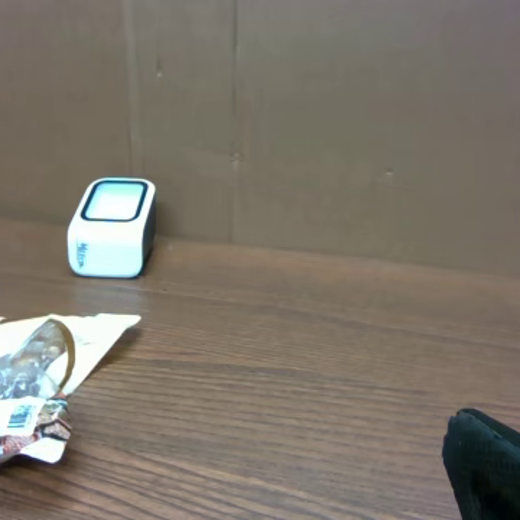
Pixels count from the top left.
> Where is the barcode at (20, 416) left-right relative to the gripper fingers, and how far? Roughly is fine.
0.13 m left
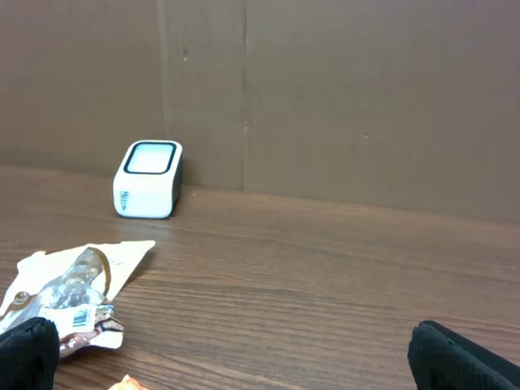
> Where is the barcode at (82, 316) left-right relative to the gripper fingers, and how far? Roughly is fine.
0.13 m left
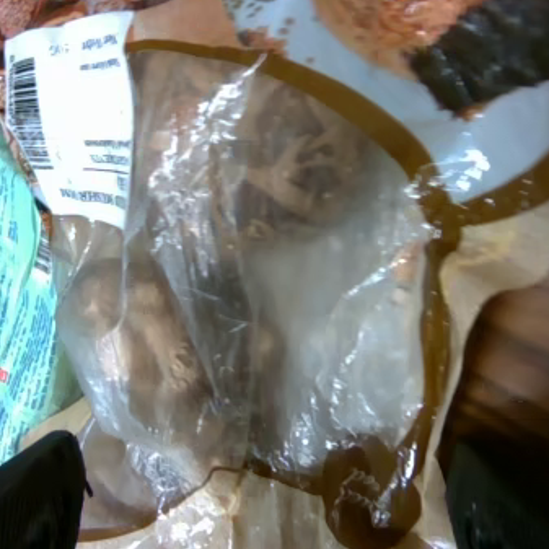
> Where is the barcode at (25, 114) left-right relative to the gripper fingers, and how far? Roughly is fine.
0.06 m left
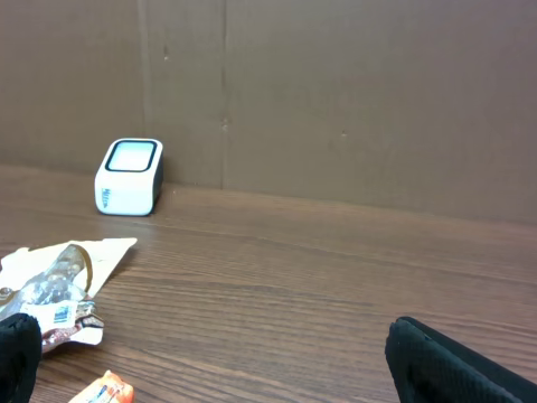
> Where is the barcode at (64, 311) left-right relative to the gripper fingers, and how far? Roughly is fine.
0.13 m left
